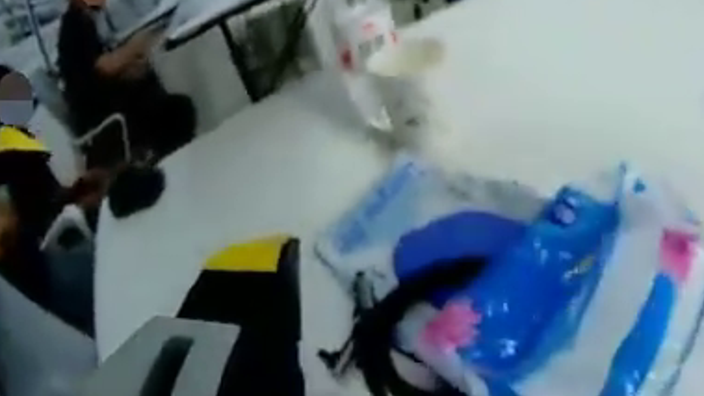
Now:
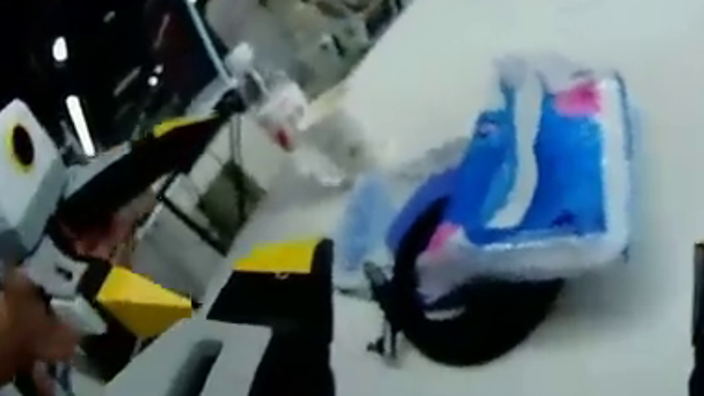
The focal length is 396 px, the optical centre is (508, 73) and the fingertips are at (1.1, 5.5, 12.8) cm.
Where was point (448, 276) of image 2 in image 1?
[433, 365]
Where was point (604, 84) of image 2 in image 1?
out of view
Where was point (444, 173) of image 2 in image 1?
[495, 218]
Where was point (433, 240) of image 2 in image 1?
[437, 317]
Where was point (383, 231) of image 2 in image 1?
[395, 235]
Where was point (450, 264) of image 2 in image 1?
[441, 363]
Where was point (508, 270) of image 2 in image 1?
out of view
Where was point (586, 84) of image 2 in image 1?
[687, 235]
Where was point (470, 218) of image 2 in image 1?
[494, 338]
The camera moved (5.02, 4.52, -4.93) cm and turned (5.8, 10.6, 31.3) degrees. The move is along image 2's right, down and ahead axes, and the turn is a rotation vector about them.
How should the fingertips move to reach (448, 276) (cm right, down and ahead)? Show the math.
Same point in image 1: (433, 365)
Lens distortion: too large to triangulate
Estimated depth ~ 16.5 cm
Right of the camera ~ -2.8 cm
Down from the camera ~ 9.4 cm
Offset = (right, down, depth) - fingertips = (-2.8, 9.4, 16.5) - (1.1, 5.5, 12.8) = (-3.9, 3.9, 3.7) cm
Is that point where the fingertips would close? no
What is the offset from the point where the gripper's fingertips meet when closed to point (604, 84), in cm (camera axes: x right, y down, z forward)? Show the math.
Same point in image 1: out of view, so can't triangulate
Estimated depth ~ 23.1 cm
Right of the camera = (x - centre x) * depth / focal length = (604 - 508) * 23.1 / 396 = 5.6 cm
Down from the camera = (y - centre y) * depth / focal length = (84 - 73) * 23.1 / 396 = 0.6 cm
Offset = (right, down, depth) - fingertips = (5.6, 0.6, 23.1) - (1.1, 5.5, 12.8) = (4.5, -4.9, 10.3) cm
Is that point where the fingertips would close? no
